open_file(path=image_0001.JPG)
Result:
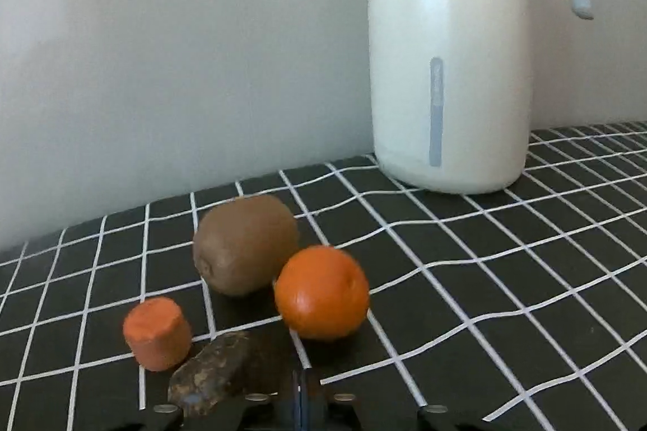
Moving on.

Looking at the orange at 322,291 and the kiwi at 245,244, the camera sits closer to the orange.
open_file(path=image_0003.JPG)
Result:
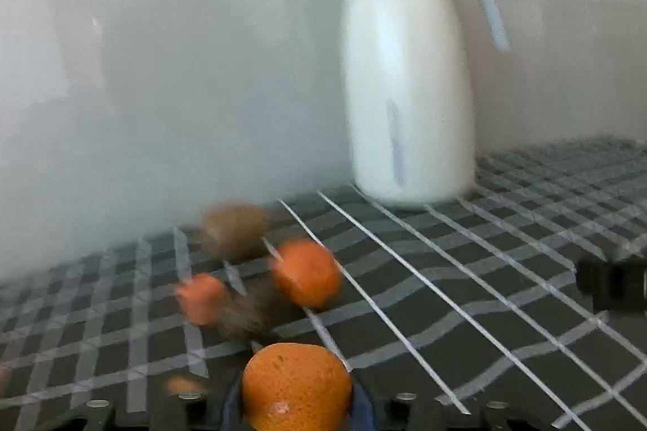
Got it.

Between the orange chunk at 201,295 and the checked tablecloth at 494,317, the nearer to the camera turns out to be the checked tablecloth.
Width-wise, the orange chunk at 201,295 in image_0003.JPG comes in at 0.035 meters.
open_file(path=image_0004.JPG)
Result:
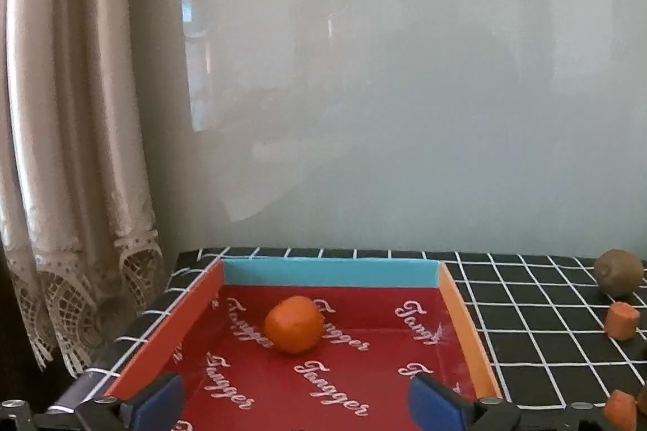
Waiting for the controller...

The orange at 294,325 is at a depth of 0.284 meters.
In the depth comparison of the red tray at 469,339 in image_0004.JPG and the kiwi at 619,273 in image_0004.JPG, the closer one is the red tray.
